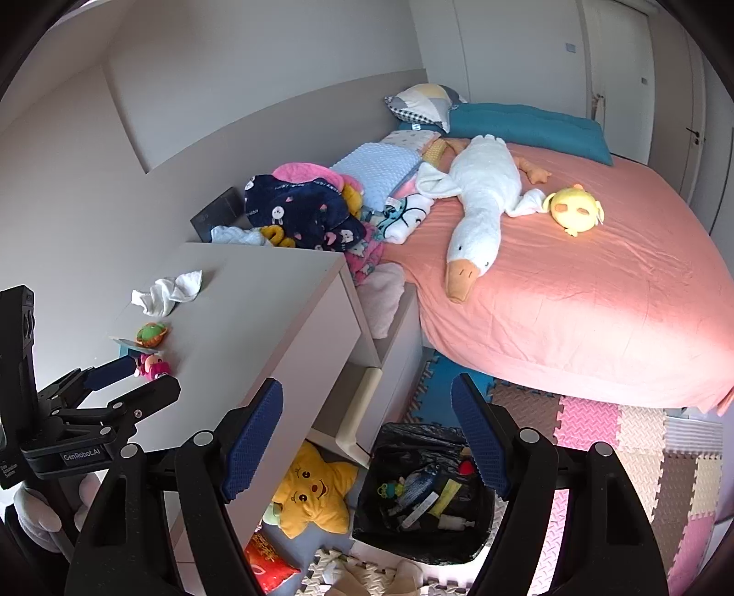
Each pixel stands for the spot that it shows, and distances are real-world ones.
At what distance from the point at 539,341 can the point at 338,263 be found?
626mm

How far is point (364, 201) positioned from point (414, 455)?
2.563 ft

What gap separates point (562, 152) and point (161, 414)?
6.474 ft

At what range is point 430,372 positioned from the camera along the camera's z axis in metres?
1.039

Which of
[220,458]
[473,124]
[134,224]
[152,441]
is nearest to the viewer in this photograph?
[220,458]

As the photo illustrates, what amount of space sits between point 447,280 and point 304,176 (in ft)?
1.510

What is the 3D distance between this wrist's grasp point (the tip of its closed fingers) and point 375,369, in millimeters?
501

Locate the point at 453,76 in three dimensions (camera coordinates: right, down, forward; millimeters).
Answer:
(782, -2120, 1822)

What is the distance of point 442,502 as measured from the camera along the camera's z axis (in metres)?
0.681

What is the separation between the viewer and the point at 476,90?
1.849 meters

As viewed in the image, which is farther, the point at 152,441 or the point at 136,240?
the point at 136,240

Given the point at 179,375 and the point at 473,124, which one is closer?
the point at 179,375

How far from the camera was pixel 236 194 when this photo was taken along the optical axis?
0.699 meters

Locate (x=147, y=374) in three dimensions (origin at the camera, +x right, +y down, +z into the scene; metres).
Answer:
(-0.289, 0.088, 0.279)

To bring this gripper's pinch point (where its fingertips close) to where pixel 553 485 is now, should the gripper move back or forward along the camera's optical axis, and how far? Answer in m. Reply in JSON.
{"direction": "back", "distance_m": 0.077}

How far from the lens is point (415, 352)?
907mm

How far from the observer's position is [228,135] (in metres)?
0.617

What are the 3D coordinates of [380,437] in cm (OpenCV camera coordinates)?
(3.7, 35.5, 71.4)

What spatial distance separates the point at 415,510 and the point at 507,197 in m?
1.019

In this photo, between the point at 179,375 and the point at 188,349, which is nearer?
the point at 179,375

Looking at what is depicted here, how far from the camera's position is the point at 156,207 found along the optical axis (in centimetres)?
50.0

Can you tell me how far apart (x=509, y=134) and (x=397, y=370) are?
4.872 feet

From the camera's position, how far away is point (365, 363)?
618 millimetres

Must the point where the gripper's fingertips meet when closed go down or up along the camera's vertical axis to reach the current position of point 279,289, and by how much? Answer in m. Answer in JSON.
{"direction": "up", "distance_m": 0.062}

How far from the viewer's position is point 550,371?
0.743 meters

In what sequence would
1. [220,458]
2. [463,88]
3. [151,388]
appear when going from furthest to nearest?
1. [463,88]
2. [151,388]
3. [220,458]

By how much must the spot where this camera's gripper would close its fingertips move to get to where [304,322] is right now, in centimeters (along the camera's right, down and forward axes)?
(-8.0, -1.9, 21.8)
